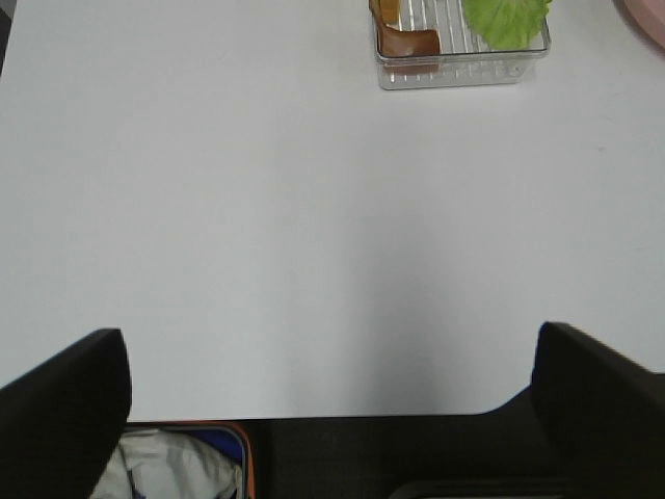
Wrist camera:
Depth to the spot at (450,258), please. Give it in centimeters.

approx. 38.8 centimeters

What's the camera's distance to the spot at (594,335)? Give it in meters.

approx. 0.369 meters

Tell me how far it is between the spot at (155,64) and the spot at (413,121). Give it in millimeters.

approx. 228 millimeters

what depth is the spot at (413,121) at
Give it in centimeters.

approx. 42.8 centimeters

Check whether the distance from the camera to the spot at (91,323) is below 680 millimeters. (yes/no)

yes

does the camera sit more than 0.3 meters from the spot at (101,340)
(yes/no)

no

